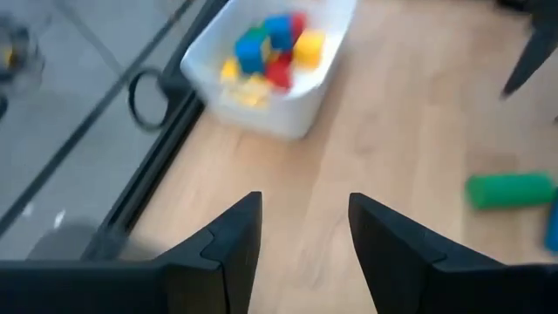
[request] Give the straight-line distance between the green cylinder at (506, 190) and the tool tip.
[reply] 229 mm
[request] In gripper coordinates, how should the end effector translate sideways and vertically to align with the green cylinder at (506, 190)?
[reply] right 186 mm, then down 53 mm
